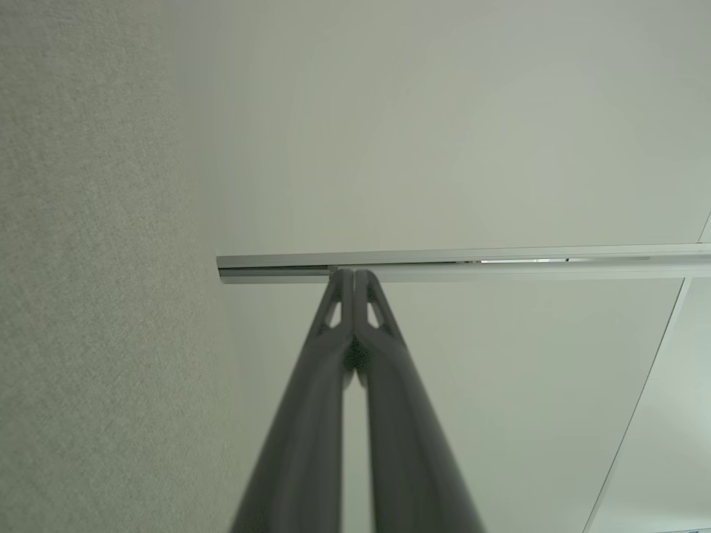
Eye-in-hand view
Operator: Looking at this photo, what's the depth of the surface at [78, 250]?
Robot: That's 21 centimetres.
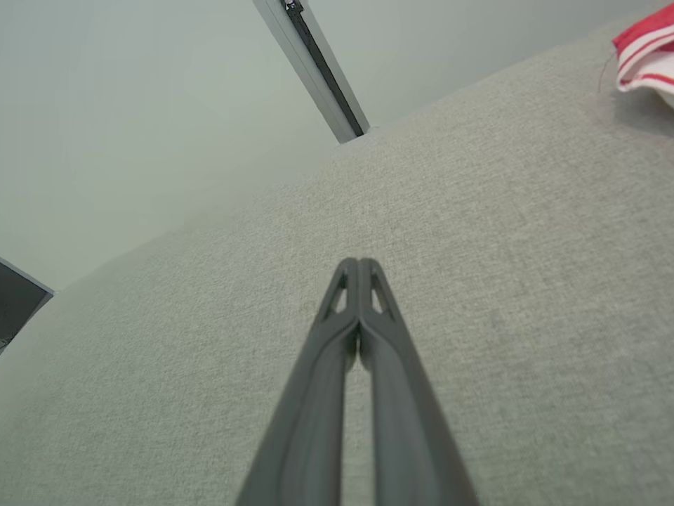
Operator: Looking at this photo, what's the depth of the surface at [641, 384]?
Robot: That's 11 centimetres.
